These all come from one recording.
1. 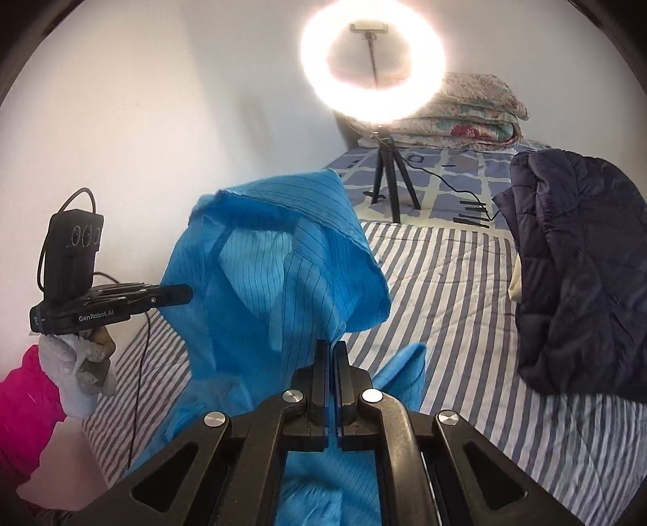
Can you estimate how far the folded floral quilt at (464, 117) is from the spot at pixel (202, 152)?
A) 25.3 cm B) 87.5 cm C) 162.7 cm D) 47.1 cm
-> B
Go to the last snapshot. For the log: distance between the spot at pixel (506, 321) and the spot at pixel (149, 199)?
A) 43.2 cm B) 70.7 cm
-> B
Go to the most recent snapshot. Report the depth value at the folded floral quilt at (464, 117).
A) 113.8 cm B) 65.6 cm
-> B
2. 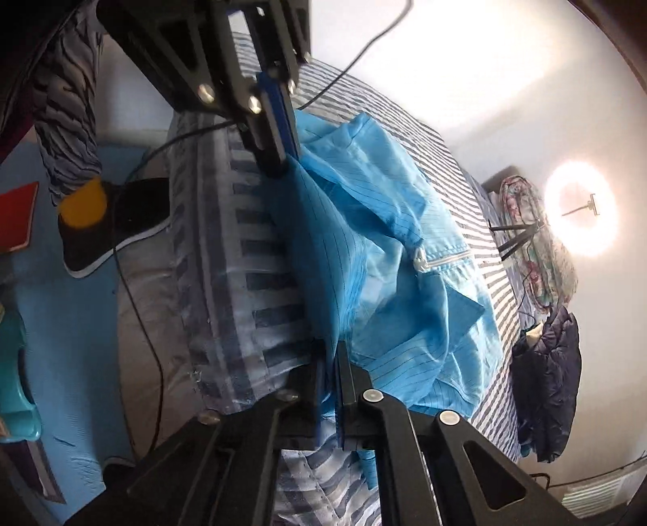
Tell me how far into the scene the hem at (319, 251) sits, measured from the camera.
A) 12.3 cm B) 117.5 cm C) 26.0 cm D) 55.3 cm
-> A
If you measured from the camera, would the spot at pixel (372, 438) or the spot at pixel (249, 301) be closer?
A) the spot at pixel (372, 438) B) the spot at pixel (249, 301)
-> A
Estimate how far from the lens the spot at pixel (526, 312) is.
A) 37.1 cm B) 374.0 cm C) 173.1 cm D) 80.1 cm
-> D
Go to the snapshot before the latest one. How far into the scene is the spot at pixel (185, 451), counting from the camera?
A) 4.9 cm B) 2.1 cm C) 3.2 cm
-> A
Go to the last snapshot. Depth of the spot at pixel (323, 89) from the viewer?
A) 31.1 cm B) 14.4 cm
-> A
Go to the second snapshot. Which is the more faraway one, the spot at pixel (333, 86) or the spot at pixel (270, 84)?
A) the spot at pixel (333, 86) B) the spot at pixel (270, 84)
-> A
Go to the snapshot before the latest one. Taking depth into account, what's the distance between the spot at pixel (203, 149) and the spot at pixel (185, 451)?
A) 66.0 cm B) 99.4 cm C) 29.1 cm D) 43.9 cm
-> A
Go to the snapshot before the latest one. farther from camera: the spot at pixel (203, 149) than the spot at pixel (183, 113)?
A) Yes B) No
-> A
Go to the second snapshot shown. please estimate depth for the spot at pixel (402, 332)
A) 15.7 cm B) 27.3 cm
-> A
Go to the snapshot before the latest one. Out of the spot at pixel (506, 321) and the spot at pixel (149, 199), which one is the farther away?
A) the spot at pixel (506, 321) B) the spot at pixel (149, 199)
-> B
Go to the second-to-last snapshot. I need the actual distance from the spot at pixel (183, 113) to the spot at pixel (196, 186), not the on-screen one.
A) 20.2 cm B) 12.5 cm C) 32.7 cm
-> A
